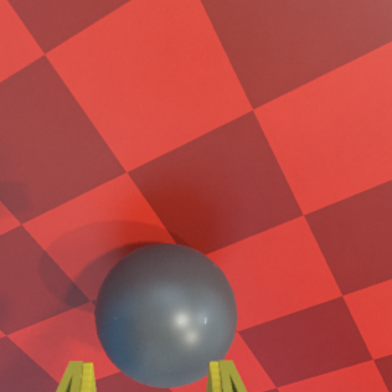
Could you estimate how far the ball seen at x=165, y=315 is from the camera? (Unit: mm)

136mm from the camera.

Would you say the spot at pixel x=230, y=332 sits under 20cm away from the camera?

yes

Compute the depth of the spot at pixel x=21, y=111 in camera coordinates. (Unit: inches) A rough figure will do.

Roughly 6in.

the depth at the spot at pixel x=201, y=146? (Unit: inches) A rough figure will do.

About 6in from the camera.

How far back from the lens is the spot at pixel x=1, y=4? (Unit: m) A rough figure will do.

That's 0.13m.

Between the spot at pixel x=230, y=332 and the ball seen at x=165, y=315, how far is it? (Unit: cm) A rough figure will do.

About 2cm apart.

